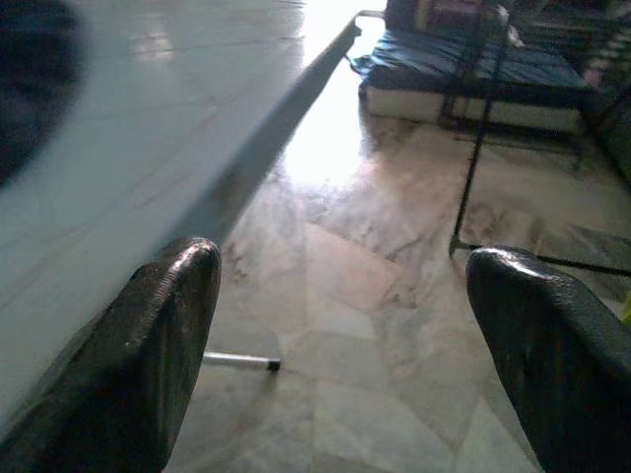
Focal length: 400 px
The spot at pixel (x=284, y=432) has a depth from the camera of 31.9 inches.
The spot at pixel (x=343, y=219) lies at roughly 50.0 inches from the camera.
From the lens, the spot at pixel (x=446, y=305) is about 41.1 inches away.
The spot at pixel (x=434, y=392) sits 34.5 inches from the camera.
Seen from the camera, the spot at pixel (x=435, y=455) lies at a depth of 31.1 inches.
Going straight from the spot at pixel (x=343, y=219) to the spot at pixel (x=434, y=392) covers 23.1 inches.
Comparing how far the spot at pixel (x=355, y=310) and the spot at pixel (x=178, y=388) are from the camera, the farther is the spot at pixel (x=355, y=310).
